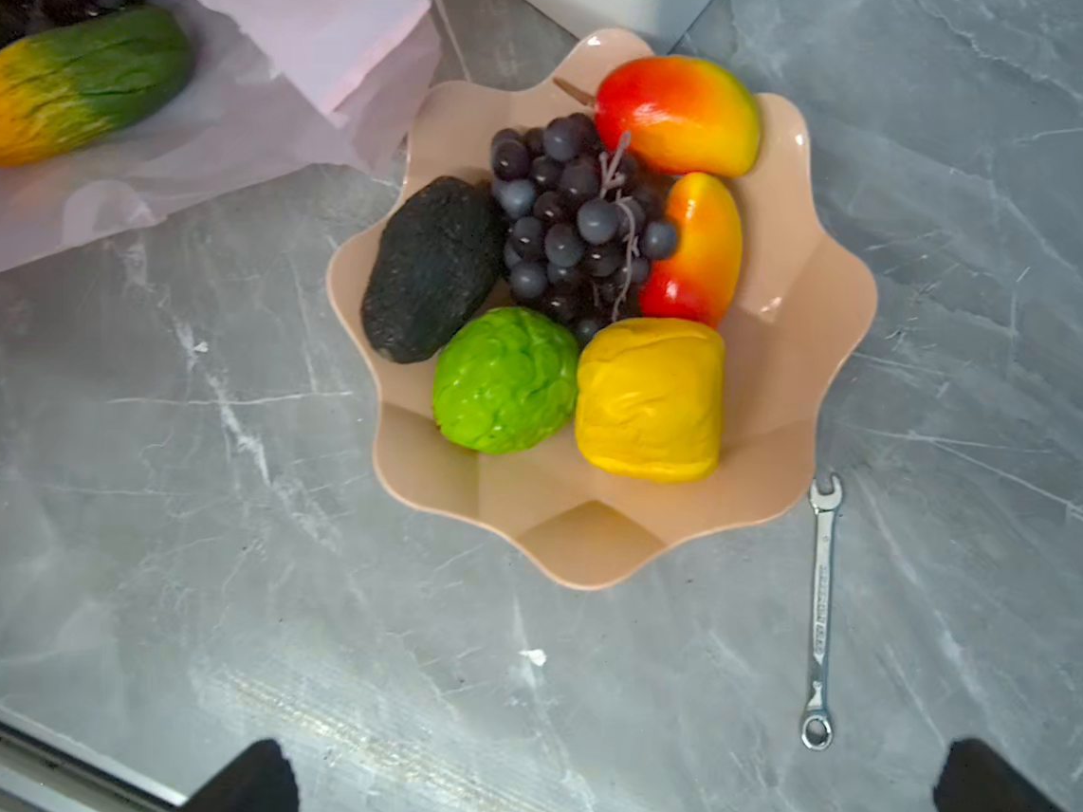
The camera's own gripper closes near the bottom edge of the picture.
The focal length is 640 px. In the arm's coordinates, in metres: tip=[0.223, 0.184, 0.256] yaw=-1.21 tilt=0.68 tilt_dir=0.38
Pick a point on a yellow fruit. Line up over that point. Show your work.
Yellow fruit: at (649, 372)
Spot straight below the gripper: (634, 626)
Offset right in the image ~ 0.006 m
Offset up in the image ~ 0.106 m
Image right, in the arm's axes = (cos(yaw), sin(yaw)) = (cos(-1.21), sin(-1.21)) = (0.353, -0.936)
Image up, in the arm's axes = (-sin(yaw), cos(yaw)) = (0.936, 0.353)
Move = offset right * image right + offset up * image up = 0.006 * (0.353, -0.936) + 0.106 * (0.936, 0.353) = (0.101, 0.032) m
New position = tip + move = (0.223, 0.184) + (0.101, 0.032) = (0.324, 0.216) m
Distance to move = sqrt(0.101**2 + 0.032**2) = 0.106 m
Lined up before the move (within 0.02 m)? 0.106 >= 0.02, so no
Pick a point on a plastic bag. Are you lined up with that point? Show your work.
Plastic bag: at (301, 32)
Spot straight below the gripper: (634, 626)
Offset right in the image ~ -0.126 m
Offset up in the image ~ 0.210 m
Image right, in the arm's axes = (cos(yaw), sin(yaw)) = (cos(-1.21), sin(-1.21)) = (0.353, -0.936)
Image up, in the arm's axes = (-sin(yaw), cos(yaw)) = (0.936, 0.353)
Move = offset right * image right + offset up * image up = -0.126 * (0.353, -0.936) + 0.210 * (0.936, 0.353) = (0.152, 0.192) m
New position = tip + move = (0.223, 0.184) + (0.152, 0.192) = (0.375, 0.376) m
Distance to move = sqrt(0.152**2 + 0.192**2) = 0.245 m
Lined up (within 0.02 m)? 0.245 >= 0.02, so no
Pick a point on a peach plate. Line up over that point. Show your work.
Peach plate: at (592, 523)
Spot straight below the gripper: (634, 626)
Offset right in the image ~ -0.020 m
Offset up in the image ~ 0.048 m
Image right, in the arm's axes = (cos(yaw), sin(yaw)) = (cos(-1.21), sin(-1.21)) = (0.353, -0.936)
Image up, in the arm's axes = (-sin(yaw), cos(yaw)) = (0.936, 0.353)
Move = offset right * image right + offset up * image up = -0.020 * (0.353, -0.936) + 0.048 * (0.936, 0.353) = (0.038, 0.036) m
New position = tip + move = (0.223, 0.184) + (0.038, 0.036) = (0.261, 0.220) m
Distance to move = sqrt(0.038**2 + 0.036**2) = 0.052 m
Lined up before the move (within 0.02 m)? 0.052 >= 0.02, so no
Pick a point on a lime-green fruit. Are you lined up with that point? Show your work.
Lime-green fruit: at (504, 392)
Spot straight below the gripper: (634, 626)
Offset right in the image ~ -0.058 m
Offset up in the image ~ 0.099 m
Image right, in the arm's axes = (cos(yaw), sin(yaw)) = (cos(-1.21), sin(-1.21)) = (0.353, -0.936)
Image up, in the arm's axes = (-sin(yaw), cos(yaw)) = (0.936, 0.353)
Move = offset right * image right + offset up * image up = -0.058 * (0.353, -0.936) + 0.099 * (0.936, 0.353) = (0.072, 0.089) m
New position = tip + move = (0.223, 0.184) + (0.072, 0.089) = (0.295, 0.273) m
Distance to move = sqrt(0.072**2 + 0.089**2) = 0.114 m
Lined up (within 0.02 m)? 0.114 >= 0.02, so no
